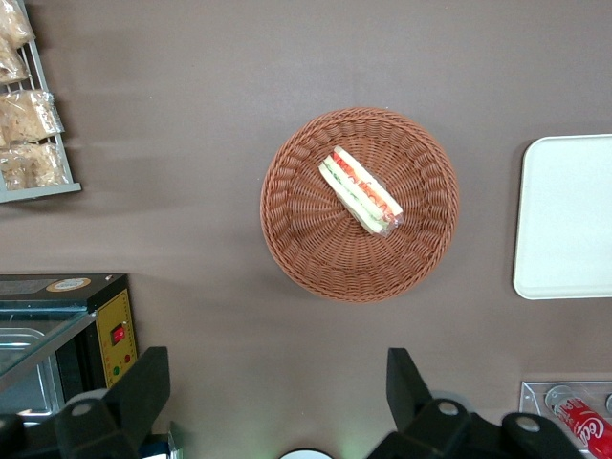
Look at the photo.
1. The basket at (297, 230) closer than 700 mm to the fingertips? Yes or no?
yes
